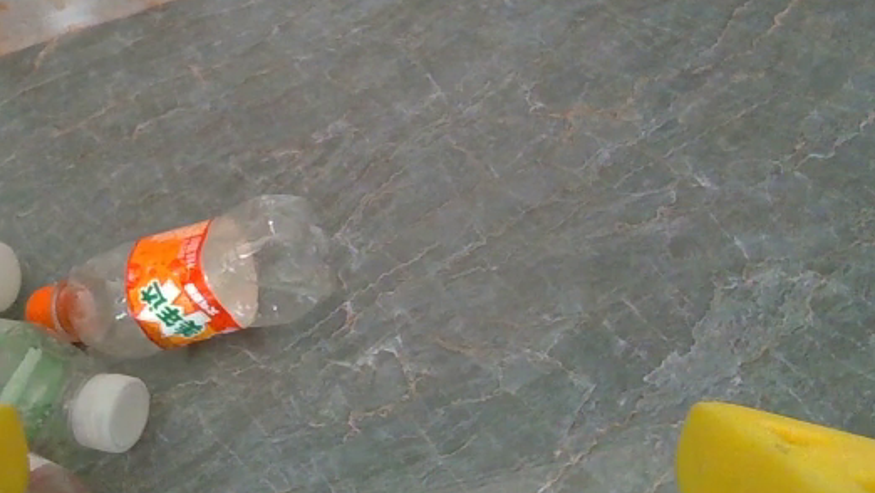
> Depth of the orange-labelled bottle at pixel <200, 280> from the viewer?
I'd estimate 28.9 centimetres.
> Is the orange-labelled bottle at pixel <200, 280> located on the left relative to the gripper in this image? (Y/N)
Y.
> How far is the white cap at pixel <111, 413> displaced sideways from the gripper fingers?
10.0 centimetres left, roughly.
> What's the along-axis gap between the gripper tips and the white cap at pixel <111, 413>?
I'd say 13.6 centimetres.
